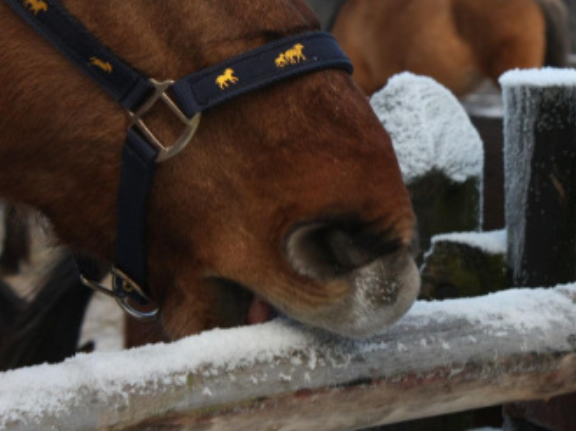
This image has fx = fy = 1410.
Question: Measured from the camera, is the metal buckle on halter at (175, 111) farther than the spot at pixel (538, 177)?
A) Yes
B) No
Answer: B

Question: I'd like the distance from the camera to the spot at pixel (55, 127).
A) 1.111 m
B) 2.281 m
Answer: A

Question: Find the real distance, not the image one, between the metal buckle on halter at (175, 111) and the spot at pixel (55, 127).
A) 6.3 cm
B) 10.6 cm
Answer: B

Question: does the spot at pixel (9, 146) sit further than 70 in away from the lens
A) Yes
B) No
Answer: B

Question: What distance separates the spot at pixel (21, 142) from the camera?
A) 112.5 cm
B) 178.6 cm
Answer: A

